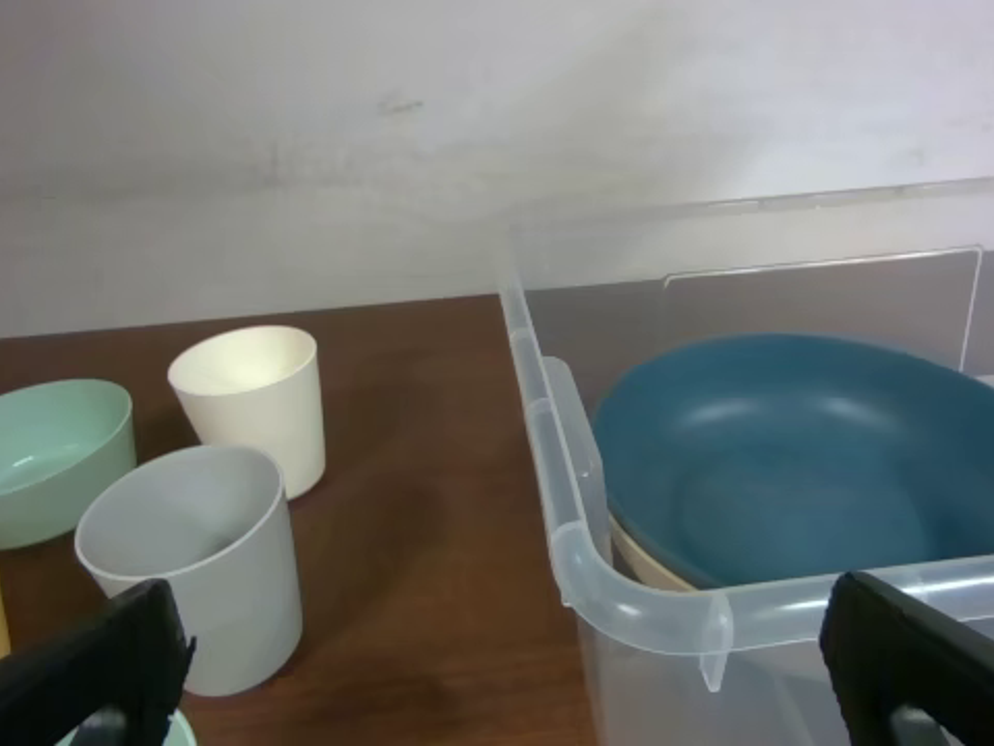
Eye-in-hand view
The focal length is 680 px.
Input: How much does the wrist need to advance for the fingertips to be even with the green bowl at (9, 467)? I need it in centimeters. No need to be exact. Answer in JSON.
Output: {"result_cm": 27}
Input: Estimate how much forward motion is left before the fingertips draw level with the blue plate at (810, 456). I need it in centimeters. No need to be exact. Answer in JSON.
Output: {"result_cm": 23}
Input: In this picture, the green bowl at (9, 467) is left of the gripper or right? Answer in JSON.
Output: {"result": "left"}
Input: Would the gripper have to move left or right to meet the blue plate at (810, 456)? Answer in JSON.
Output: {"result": "right"}
